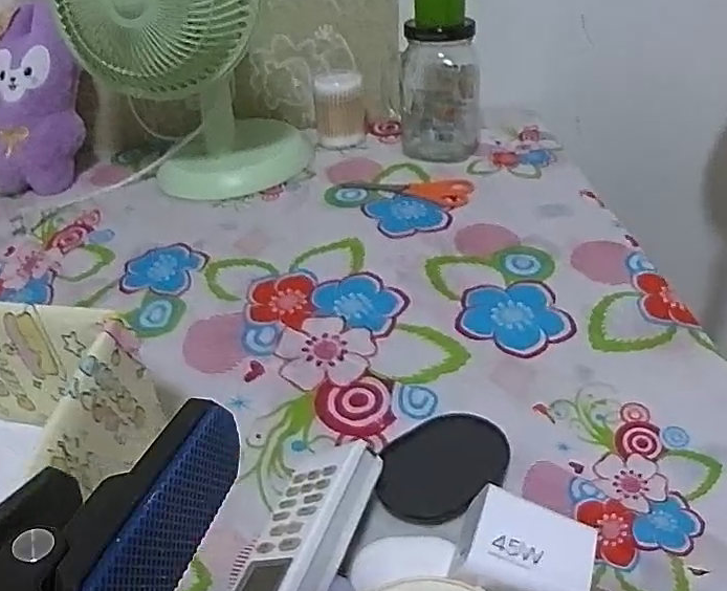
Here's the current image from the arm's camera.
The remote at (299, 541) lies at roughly 0.265 m from the camera.
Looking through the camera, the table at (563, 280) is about 0.460 m away.
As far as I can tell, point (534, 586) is 0.237 m from the camera.
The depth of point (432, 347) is 0.414 m.
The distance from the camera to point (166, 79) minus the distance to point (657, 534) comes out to 0.258 m.
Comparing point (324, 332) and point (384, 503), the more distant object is point (324, 332).
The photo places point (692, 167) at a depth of 0.816 m.
